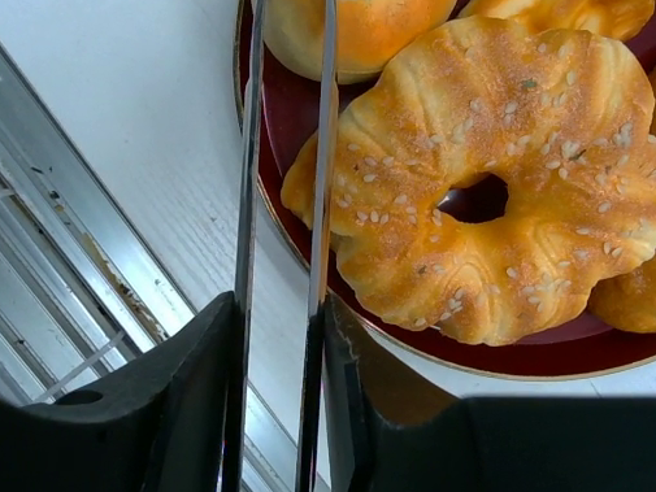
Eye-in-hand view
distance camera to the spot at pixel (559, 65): 19.0 centimetres
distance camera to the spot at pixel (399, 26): 21.0 centimetres
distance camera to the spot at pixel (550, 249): 20.7 centimetres
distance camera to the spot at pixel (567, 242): 20.6 centimetres
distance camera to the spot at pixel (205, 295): 27.2 centimetres
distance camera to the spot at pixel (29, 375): 27.8 centimetres
